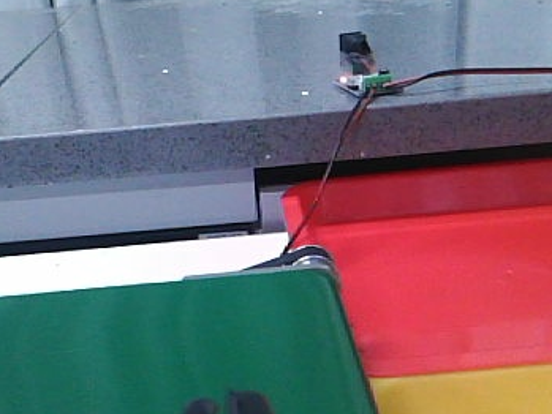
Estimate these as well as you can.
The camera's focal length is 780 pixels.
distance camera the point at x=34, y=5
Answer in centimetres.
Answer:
115.2
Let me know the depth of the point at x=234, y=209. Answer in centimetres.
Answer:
60.5
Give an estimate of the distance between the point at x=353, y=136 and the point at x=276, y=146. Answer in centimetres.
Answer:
5.6
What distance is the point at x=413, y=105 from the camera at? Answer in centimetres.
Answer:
56.2
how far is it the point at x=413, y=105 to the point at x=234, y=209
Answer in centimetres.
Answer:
15.4
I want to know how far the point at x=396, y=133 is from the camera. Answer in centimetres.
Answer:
57.0
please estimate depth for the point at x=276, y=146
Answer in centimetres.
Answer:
56.8
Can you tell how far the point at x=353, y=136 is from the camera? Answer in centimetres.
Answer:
56.8
